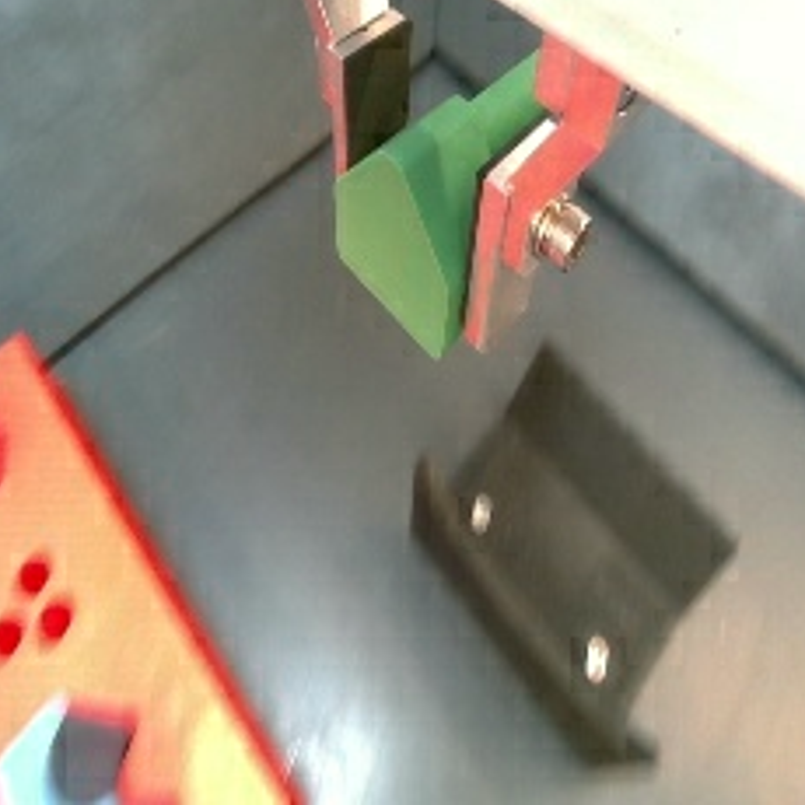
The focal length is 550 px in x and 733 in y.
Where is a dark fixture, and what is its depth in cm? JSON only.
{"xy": [586, 558], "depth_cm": 28.6}
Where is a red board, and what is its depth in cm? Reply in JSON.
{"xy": [78, 610], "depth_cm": 23.4}
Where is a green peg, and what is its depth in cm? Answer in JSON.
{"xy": [418, 218], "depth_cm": 13.0}
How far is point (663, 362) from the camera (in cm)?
34.1
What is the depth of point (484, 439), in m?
0.318
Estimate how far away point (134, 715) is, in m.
0.218
